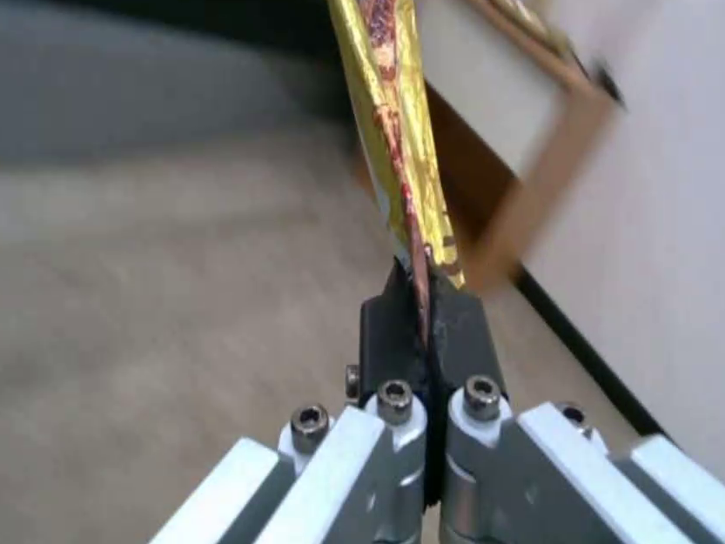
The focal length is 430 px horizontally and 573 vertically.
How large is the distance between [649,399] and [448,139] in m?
0.68

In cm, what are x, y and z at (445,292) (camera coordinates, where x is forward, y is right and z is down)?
(12.8, 2.5, 0.5)

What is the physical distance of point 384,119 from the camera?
0.13 metres

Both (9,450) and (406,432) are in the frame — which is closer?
(406,432)

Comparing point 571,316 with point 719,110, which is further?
point 571,316

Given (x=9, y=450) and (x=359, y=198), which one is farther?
(x=359, y=198)

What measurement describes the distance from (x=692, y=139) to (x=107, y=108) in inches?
44.40

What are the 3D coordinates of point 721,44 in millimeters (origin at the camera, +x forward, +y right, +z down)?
(820, 700, -331)

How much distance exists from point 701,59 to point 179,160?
3.417 ft

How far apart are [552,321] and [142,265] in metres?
0.97

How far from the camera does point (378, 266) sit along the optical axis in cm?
92.5

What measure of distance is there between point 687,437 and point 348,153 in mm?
968

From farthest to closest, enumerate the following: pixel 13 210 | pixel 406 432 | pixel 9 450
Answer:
pixel 13 210, pixel 9 450, pixel 406 432

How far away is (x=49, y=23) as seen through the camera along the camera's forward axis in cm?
62.5

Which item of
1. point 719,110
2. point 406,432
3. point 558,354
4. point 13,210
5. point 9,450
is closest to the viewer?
point 406,432

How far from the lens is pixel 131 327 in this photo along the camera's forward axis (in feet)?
1.89

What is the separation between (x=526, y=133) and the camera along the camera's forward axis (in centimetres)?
80.5

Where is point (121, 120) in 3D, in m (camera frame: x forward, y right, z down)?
(0.777, -0.431, -0.203)

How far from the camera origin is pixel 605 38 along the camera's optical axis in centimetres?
94.9

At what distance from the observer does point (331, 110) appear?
121.6cm

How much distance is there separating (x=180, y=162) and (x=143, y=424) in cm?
44.2

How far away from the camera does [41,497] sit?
42.4cm

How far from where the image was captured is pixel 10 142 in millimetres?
666
